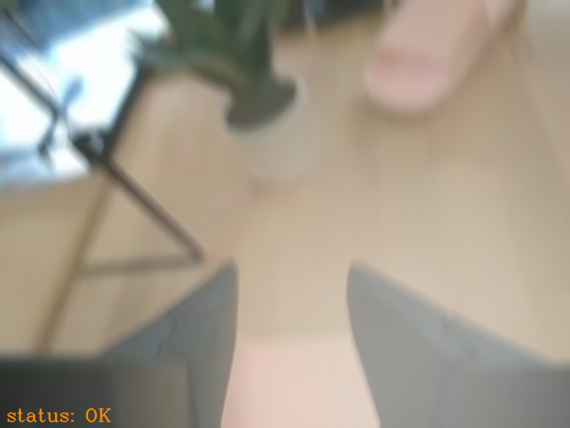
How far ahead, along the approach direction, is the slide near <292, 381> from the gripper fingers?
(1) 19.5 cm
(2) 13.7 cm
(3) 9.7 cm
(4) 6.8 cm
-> 2
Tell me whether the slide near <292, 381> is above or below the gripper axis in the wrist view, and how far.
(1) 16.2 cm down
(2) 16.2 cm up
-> 1
